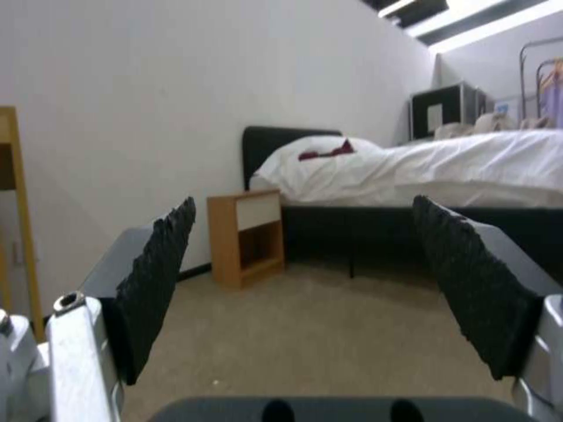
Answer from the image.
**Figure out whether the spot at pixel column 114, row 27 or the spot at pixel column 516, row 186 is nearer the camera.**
spot at pixel column 516, row 186

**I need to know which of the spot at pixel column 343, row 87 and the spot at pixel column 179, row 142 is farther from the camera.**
spot at pixel column 343, row 87

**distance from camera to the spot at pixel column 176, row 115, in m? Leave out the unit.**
2.03

